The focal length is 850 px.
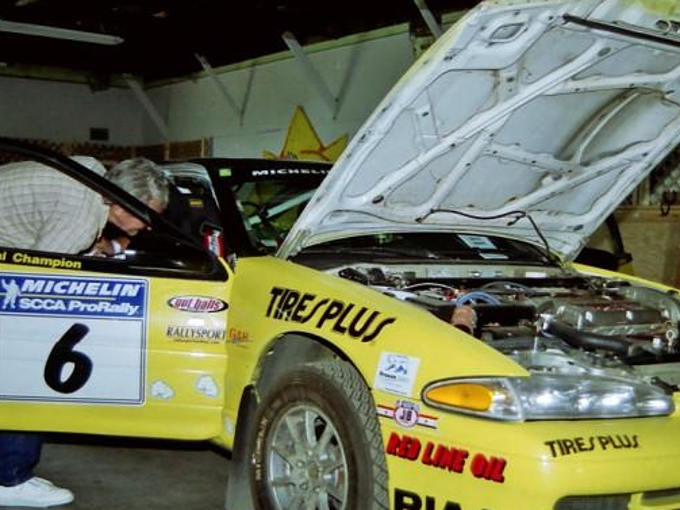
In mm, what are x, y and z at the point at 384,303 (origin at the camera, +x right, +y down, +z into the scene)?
(128, 140, 2427)

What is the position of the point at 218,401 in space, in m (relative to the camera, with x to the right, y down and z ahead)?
(-0.42, 0.51, 2.93)

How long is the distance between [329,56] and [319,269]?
28.5 feet

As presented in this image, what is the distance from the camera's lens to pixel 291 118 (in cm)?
1181

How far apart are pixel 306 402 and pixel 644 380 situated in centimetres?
95

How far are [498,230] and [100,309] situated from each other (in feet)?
5.57

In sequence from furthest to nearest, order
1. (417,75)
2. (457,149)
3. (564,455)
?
(457,149) → (417,75) → (564,455)

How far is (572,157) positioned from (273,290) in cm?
150

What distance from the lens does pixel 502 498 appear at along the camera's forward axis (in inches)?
79.9

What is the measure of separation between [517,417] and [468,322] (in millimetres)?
506

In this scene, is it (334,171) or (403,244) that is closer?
(334,171)

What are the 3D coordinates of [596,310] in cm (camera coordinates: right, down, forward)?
(85, 18, 282)

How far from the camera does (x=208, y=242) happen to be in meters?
3.10

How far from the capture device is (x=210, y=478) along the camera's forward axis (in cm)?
356

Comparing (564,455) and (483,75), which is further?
(483,75)

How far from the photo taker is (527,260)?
3589mm

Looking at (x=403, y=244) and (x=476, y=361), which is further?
(x=403, y=244)

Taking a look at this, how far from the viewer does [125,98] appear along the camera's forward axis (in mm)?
15254

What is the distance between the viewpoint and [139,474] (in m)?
3.60

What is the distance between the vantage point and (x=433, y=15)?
915 centimetres

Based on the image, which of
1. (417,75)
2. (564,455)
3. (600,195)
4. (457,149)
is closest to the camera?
(564,455)

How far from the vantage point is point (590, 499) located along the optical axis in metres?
2.06

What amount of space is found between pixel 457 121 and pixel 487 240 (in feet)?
2.83
